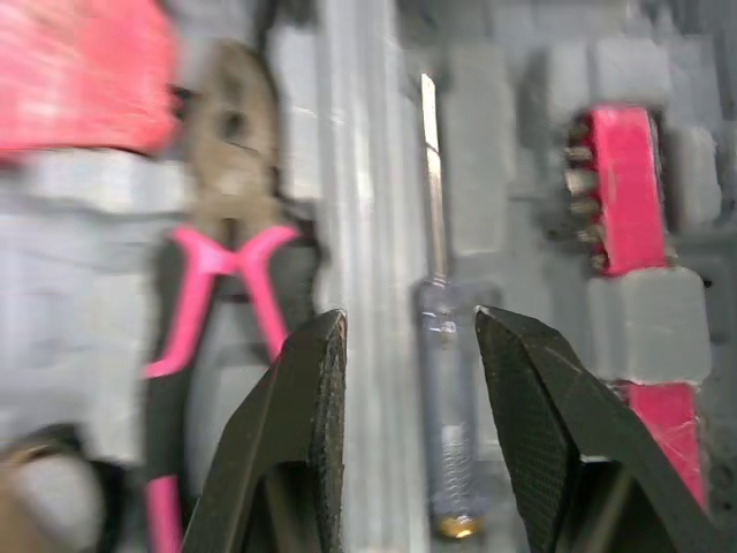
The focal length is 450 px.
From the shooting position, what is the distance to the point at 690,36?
130mm

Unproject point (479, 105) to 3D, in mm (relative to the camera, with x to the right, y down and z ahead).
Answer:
(30, -49, 127)

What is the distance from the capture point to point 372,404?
0.384 ft

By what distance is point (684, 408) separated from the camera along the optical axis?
114 millimetres

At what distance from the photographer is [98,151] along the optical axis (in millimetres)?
127

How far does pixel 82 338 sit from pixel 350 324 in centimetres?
7.9

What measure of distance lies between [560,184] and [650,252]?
2.9cm

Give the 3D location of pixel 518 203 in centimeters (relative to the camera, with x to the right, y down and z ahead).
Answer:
(4.0, -2.1, 12.5)

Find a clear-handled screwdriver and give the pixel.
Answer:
[447,392]

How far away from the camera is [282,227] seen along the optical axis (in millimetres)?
120

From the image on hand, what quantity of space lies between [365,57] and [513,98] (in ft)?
0.140

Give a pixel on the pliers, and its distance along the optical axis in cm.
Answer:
(232, 160), 12.1 cm

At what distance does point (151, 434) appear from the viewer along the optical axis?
116 mm

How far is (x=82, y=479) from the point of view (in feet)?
0.386

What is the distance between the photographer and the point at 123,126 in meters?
0.127

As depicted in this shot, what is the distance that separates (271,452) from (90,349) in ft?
0.310
